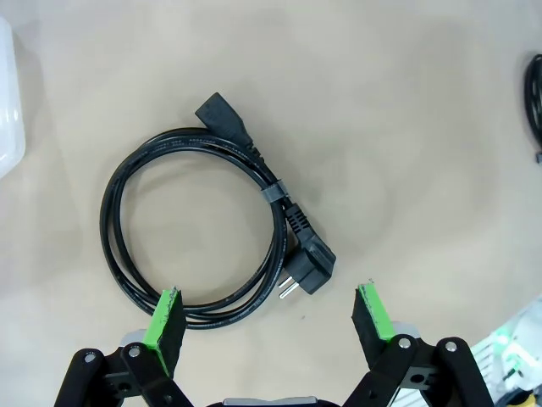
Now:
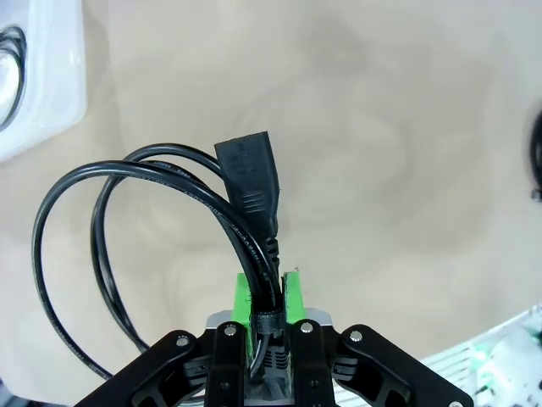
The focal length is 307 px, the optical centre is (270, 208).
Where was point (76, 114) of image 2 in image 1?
[16, 155]
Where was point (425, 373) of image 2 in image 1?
on the gripper
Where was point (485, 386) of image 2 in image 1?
[512, 369]
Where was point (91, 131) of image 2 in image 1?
[34, 172]
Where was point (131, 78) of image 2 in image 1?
[67, 105]
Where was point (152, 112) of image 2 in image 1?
[93, 139]
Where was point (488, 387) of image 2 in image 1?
[515, 370]
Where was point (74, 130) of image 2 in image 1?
[17, 173]
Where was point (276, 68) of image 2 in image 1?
[224, 64]
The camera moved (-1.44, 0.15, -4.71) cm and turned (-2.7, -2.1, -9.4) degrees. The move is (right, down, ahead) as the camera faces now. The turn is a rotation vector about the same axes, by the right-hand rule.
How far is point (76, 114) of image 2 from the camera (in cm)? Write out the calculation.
In image 1: (16, 155)
Lens distortion: too large to triangulate
Depth by eye ≈ 26.5 cm
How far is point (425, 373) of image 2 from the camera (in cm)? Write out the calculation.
In image 1: it moves with the camera, so can't triangulate
Depth by eye ≈ 7.8 cm
